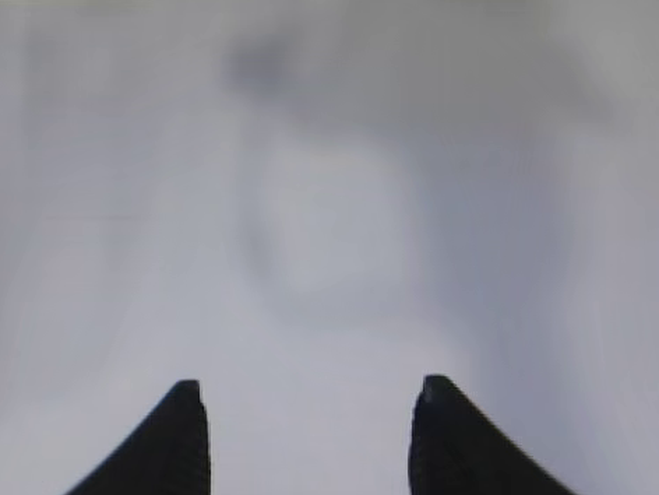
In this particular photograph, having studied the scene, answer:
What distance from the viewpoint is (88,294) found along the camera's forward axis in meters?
0.366

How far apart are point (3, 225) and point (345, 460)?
0.222 metres

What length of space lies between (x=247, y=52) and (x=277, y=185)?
7.0 cm

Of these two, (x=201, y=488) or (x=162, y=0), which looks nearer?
(x=201, y=488)

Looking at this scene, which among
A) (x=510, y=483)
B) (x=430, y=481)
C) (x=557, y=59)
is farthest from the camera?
(x=557, y=59)

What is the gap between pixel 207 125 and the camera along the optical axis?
35.8cm

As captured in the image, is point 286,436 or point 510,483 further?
point 286,436

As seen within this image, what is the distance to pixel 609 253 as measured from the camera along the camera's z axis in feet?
1.126

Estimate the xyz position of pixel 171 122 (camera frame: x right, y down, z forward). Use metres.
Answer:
(-0.083, -0.066, 0.359)

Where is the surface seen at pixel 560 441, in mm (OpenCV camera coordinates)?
(116, 97, 348)

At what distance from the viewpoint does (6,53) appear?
36.5cm

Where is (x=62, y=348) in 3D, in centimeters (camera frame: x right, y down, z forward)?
(-14.5, 5.5, 36.8)

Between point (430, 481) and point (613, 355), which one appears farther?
point (613, 355)

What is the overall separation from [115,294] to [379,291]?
14.1 centimetres

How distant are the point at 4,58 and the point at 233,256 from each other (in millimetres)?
162

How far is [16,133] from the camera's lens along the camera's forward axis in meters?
0.366

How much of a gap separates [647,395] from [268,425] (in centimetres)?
19.1

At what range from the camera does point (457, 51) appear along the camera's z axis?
0.346 meters

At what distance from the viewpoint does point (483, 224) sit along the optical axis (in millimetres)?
348

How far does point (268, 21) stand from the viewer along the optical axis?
1.159 feet

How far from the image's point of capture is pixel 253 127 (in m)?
0.356

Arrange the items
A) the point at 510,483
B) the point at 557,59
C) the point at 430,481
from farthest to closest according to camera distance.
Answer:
1. the point at 557,59
2. the point at 430,481
3. the point at 510,483

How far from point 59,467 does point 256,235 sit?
0.167m
